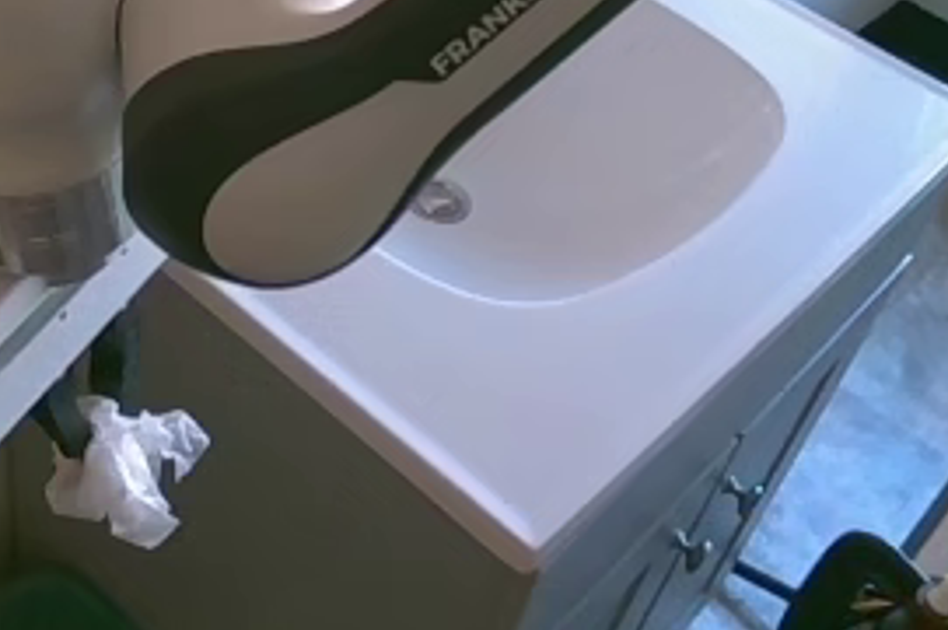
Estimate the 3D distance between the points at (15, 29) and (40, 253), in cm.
11.3
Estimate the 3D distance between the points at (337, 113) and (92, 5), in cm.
11.4
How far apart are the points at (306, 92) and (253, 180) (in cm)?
3.3
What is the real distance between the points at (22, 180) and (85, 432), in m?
0.201
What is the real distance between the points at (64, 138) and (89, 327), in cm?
13.8
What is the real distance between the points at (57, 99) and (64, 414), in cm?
21.3
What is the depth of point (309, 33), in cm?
44.7
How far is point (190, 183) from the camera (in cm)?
44.5
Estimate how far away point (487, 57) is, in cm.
44.3
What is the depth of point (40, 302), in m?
0.596
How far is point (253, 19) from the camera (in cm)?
45.9
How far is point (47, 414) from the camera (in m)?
0.683
